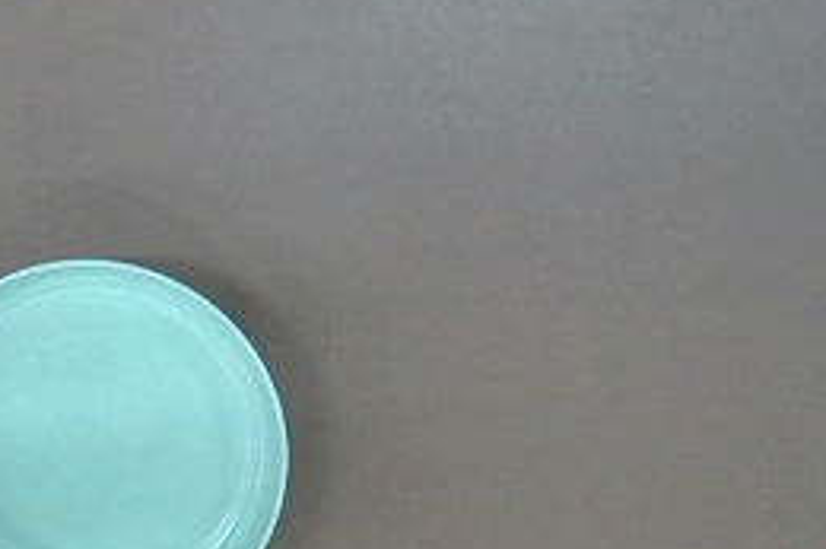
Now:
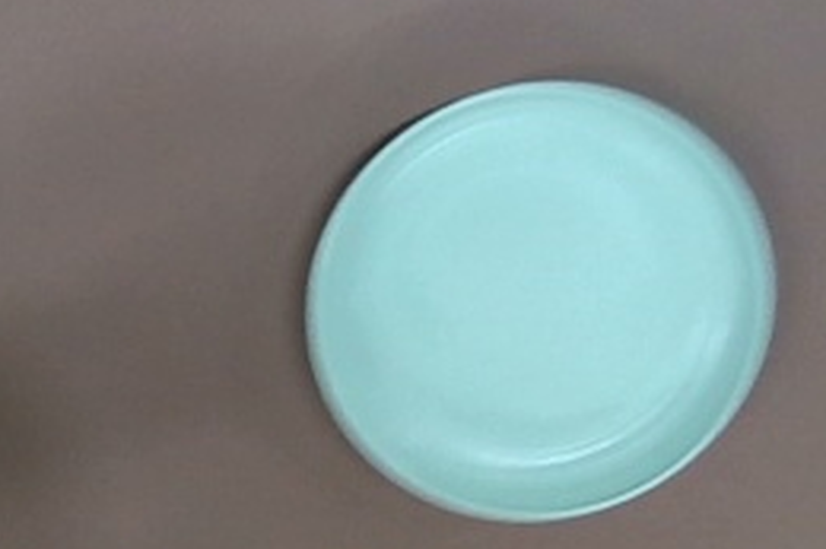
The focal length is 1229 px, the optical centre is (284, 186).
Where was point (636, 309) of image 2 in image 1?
[178, 480]
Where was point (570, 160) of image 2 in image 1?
[150, 336]
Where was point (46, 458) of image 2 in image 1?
out of view
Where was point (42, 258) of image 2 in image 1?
out of view
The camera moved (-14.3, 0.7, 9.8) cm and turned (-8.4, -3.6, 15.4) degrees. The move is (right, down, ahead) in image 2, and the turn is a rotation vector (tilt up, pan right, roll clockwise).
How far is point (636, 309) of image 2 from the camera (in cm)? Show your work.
In image 1: (178, 480)
Lens distortion: small
With the camera's turn undone = (178, 480) rotated by (8.4, 3.6, -15.4) degrees = (312, 303)
Parallax in x = 312 - 636 = -324 px
Pixels from centre = 312 - 284 = 28 px
Depth = (focal length · move right - pixels from centre · move ahead) / parallax = (1229 · (-14.3) - 28 · 9.8) / (-324) = (-17574.7 - 274.4) / (-324) = -17849.1 / (-324) = 55.1 cm
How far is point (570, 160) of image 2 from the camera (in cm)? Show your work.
In image 1: (150, 336)
Lens distortion: small
With the camera's turn undone = (150, 336) rotated by (8.4, 3.6, -15.4) degrees = (248, 176)
Parallax in x = 248 - 570 = -322 px
Pixels from centre = 248 - 284 = -36 px
Depth = (focal length · move right - pixels from centre · move ahead) / parallax = (1229 · (-14.3) - (-36) · 9.8) / (-322) = (-17574.7 - (-352.8)) / (-322) = -17221.9 / (-322) = 53.5 cm
